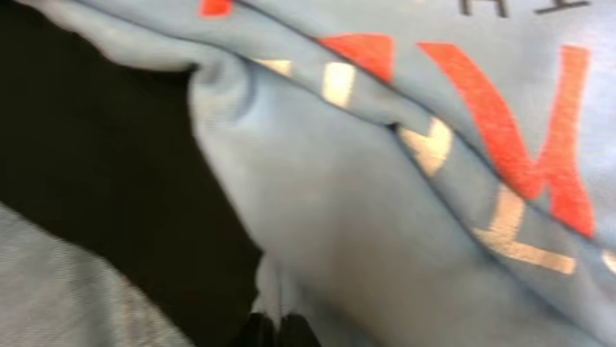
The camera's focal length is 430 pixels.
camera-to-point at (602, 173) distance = 94 mm
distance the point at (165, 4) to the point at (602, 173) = 104 mm
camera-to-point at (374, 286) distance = 100 mm
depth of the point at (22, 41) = 123 mm
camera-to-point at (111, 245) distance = 116 mm
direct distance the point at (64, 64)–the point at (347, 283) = 102 mm
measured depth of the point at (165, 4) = 100 mm
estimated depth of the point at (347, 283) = 101 mm
